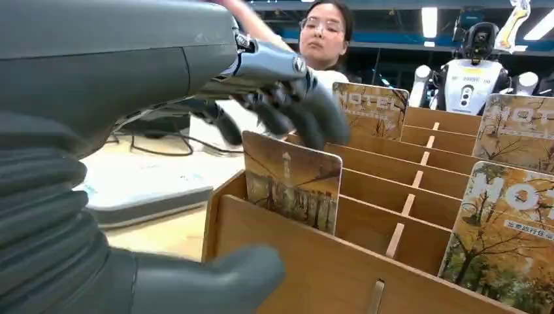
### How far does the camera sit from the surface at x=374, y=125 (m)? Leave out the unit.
0.179

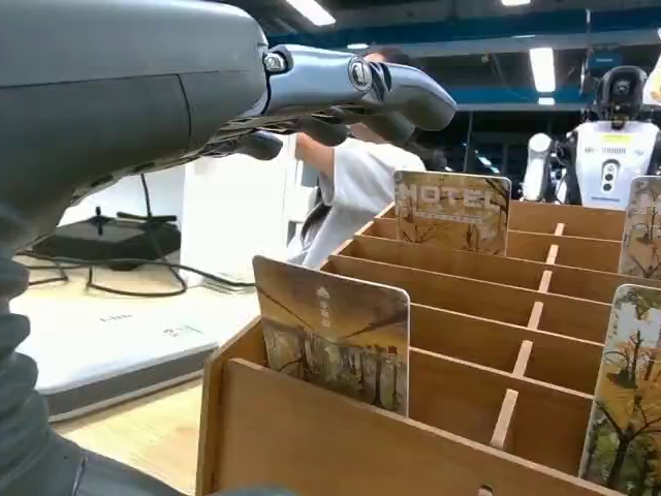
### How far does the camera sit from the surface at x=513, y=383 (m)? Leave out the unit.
0.120

